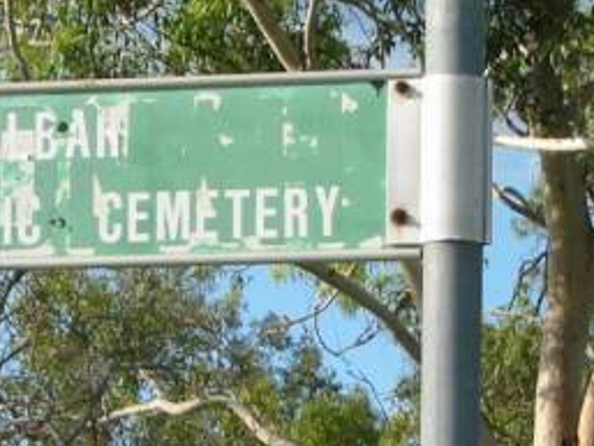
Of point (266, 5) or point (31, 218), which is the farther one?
point (266, 5)

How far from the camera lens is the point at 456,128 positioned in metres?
3.72

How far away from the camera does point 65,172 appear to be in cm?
394

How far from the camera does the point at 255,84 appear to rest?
389 centimetres

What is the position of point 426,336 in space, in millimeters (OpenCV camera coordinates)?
(199, 175, 3623)

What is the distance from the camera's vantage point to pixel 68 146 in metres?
3.95

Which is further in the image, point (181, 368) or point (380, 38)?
point (181, 368)

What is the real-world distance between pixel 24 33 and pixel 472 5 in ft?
49.7

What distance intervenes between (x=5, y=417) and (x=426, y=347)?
1632cm

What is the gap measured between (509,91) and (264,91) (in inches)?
488

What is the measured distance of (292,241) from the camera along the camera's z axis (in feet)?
12.5

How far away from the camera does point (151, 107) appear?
395 centimetres

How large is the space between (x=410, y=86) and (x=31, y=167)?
0.65 meters

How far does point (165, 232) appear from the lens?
152 inches

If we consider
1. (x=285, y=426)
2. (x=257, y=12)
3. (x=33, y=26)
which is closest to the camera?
(x=257, y=12)

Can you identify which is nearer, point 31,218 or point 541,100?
point 31,218

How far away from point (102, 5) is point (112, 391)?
14.7 ft

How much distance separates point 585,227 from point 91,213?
14.2 m

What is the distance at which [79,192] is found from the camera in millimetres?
3917

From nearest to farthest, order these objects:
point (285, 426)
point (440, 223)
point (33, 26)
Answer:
point (440, 223), point (33, 26), point (285, 426)

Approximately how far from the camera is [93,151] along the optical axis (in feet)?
12.9

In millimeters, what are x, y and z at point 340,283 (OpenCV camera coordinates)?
(278, 381, 14888)

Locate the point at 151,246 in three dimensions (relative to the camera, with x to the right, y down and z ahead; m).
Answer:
(-0.24, 0.04, 3.87)
